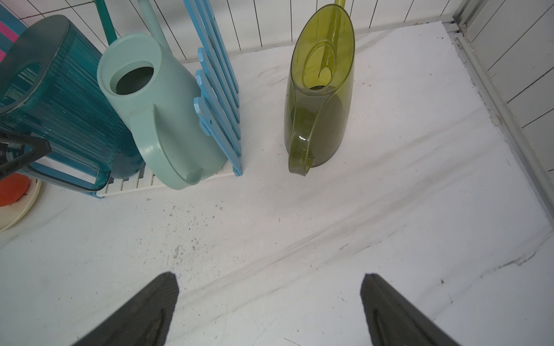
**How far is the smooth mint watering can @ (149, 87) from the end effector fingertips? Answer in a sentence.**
It measures 22.3 centimeters.

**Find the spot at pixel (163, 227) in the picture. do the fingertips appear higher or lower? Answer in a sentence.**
The fingertips are lower in the picture.

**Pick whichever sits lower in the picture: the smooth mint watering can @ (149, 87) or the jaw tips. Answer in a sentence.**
In the picture, the jaw tips appear lower than the smooth mint watering can @ (149, 87).

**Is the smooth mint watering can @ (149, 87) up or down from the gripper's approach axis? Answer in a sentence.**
Shift up.

